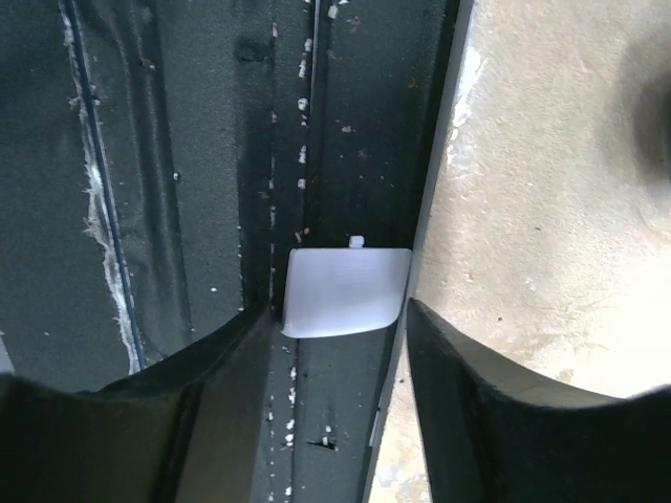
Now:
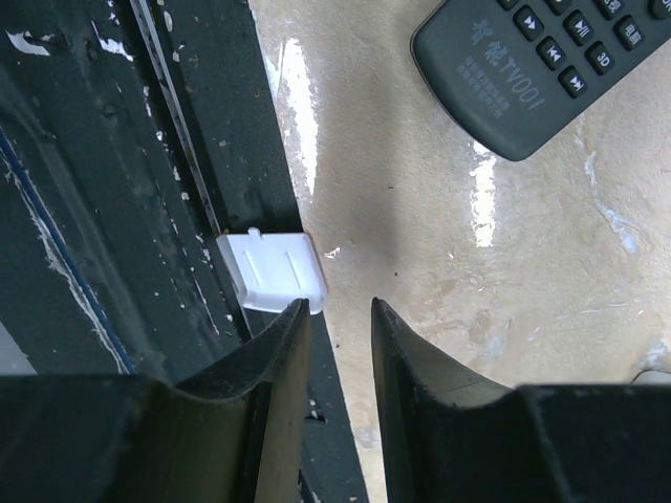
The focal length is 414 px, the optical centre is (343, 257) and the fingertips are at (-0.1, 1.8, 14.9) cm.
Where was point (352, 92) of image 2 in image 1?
[546, 117]
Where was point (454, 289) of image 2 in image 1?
[550, 344]
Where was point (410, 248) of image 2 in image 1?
[526, 295]
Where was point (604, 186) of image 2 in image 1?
out of view
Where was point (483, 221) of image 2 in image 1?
[612, 283]
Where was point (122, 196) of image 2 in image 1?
[218, 164]
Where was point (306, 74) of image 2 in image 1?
[505, 82]
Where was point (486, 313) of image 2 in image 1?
[570, 374]
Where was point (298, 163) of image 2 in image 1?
[449, 178]
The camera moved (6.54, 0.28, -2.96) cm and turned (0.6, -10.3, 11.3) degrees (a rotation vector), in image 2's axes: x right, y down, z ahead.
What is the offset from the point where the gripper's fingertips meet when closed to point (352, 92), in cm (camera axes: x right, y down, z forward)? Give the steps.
In image 1: (546, 117)
Lens distortion: small
With the camera's turn undone = (546, 117) rotated by (-0.6, 10.3, -11.3) degrees = (611, 58)
Shift in x = 611 - 352 = 259 px
Pixels from centre = 611 - 343 = 268 px
Depth = (focal length × move right - pixels from centre × move ahead) / shift = (414 × 6.54 - 268 × (-2.96)) / 259 = (2707.56 - (-793.28)) / 259 = 3500.84 / 259 = 13.5 cm
Right of the camera = (x - centre x) × depth / focal length = (352 - 343) × 13.5 / 414 = 0.3 cm
Down from the camera = (y - centre y) × depth / focal length = (92 - 257) × 13.5 / 414 = -5.4 cm
From the fingertips = (right, down, depth) - fingertips = (0.3, -5.4, 13.5) - (-0.1, 1.8, 14.9) = (0.4, -7.2, -1.4) cm
Between the fingers? no
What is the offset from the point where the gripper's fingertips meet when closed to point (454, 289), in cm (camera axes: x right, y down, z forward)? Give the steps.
In image 1: (550, 344)
Lens distortion: small
With the camera's turn undone = (550, 344) rotated by (-0.6, 10.3, -11.3) degrees = (670, 304)
Shift in x = 670 - 454 = 216 px
Pixels from centre = 670 - 343 = 327 px
Depth = (focal length × move right - pixels from centre × move ahead) / shift = (414 × 6.54 - 327 × (-2.96)) / 216 = (2707.56 - (-967.92)) / 216 = 3675.48 / 216 = 17.0 cm
Right of the camera = (x - centre x) × depth / focal length = (454 - 343) × 17.0 / 414 = 4.6 cm
Down from the camera = (y - centre y) × depth / focal length = (289 - 257) × 17.0 / 414 = 1.3 cm
From the fingertips = (right, down, depth) - fingertips = (4.6, 1.3, 17.0) - (-0.1, 1.8, 14.9) = (4.7, -0.5, 2.1) cm
Between the fingers? no
